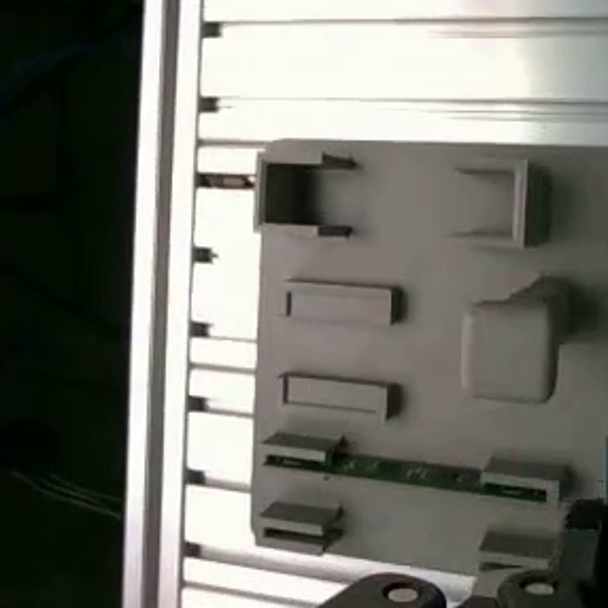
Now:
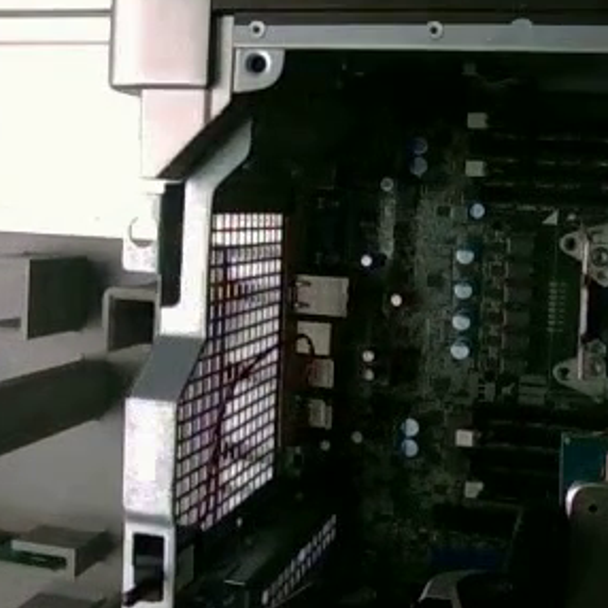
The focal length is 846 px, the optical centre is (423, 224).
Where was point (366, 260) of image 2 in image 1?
out of view
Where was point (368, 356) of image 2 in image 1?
out of view
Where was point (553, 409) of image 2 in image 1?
out of view
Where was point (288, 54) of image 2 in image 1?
out of view
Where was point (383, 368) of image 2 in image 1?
out of view
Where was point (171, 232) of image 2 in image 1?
out of view
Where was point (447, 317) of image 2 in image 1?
out of view
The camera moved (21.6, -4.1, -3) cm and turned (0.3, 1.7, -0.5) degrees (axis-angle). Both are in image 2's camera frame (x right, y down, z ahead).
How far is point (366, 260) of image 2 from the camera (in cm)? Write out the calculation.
Same point in image 1: out of view, so can't triangulate
Depth by eye ≈ 36.9 cm
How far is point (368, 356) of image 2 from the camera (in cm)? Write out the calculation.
Same point in image 1: out of view, so can't triangulate
Depth by eye ≈ 37.1 cm
